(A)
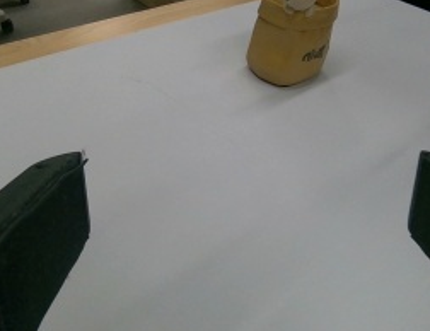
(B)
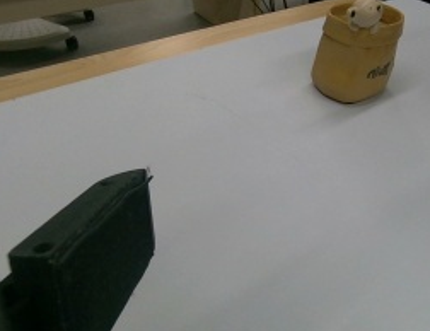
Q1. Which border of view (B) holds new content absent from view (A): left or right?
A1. left

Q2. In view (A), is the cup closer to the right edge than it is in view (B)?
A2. no

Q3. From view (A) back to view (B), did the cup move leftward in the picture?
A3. no

